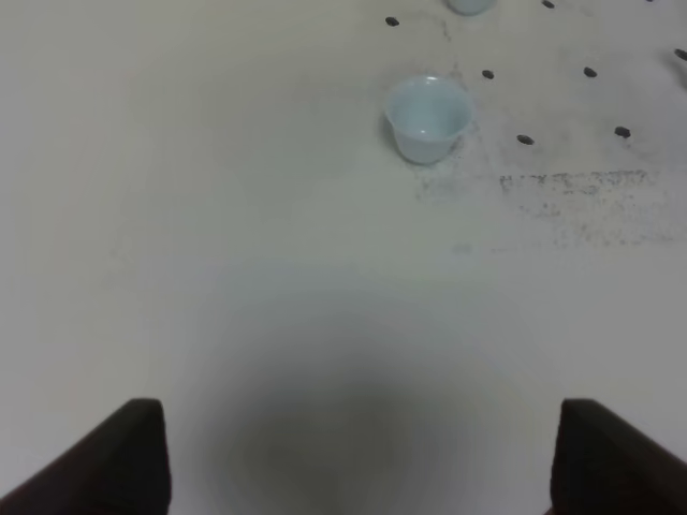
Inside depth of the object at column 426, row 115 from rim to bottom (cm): 3.1
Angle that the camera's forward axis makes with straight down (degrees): 33
